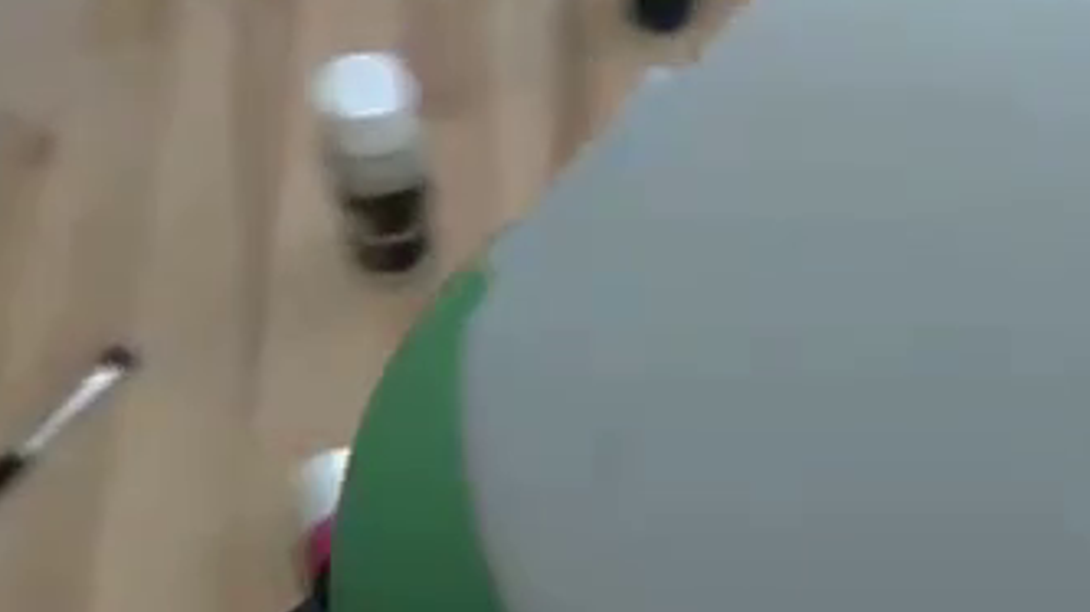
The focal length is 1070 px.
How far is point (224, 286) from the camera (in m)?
0.406
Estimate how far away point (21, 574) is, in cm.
34.8
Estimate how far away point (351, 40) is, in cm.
47.2
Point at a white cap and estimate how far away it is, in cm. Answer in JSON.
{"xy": [364, 90], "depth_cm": 33.2}
